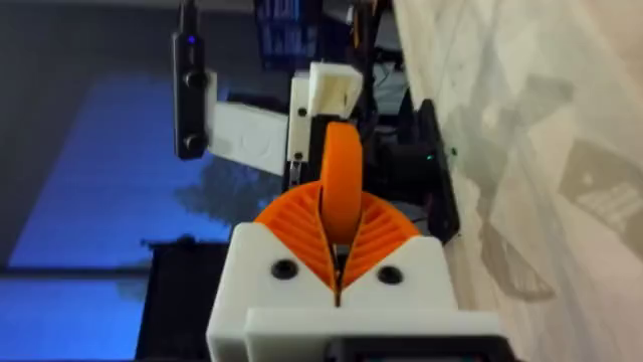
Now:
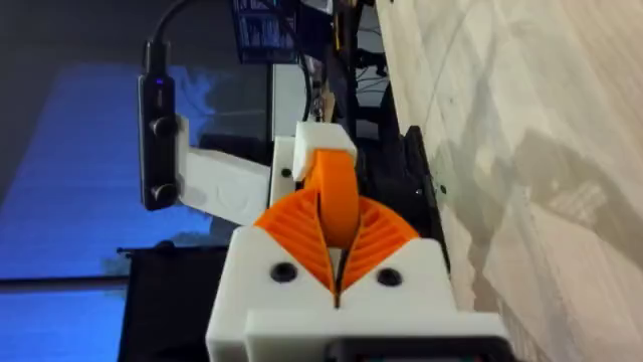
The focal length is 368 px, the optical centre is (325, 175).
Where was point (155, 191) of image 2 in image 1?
[186, 140]
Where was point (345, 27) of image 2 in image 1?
[364, 24]
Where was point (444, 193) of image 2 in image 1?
[455, 155]
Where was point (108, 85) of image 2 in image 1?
[137, 91]
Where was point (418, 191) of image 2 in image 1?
[429, 157]
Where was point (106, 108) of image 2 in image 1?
[135, 112]
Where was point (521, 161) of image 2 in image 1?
[523, 104]
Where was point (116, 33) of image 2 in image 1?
[146, 42]
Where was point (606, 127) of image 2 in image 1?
[594, 51]
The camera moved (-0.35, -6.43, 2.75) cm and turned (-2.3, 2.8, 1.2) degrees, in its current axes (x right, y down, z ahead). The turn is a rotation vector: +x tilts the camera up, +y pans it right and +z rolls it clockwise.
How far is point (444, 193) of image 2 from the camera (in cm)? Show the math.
Match in image 1: (455, 155)
Lens distortion: small
Without the rotation = (455, 155) rotated by (2.3, -2.8, -1.2) degrees = (435, 138)
Disparity in y = 138 - 193 = -55 px
Pixels from centre = 138 - 175 = -37 px
Depth = (focal length * move down - pixels from centre * move ahead) / disparity = (368 * (-6.43) - (-37) * 2.75) / (-55) = (-2366.24 - (-101.75)) / (-55) = -2264.49 / (-55) = 41.2 cm
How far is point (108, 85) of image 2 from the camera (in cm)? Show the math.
Match in image 1: (137, 91)
Lens distortion: small
Without the rotation = (137, 91) rotated by (2.3, -2.8, -1.2) degrees = (110, 77)
Disparity in y = 77 - 85 = -8 px, too small to triangulate
Estimated depth ≈ 259.9 cm
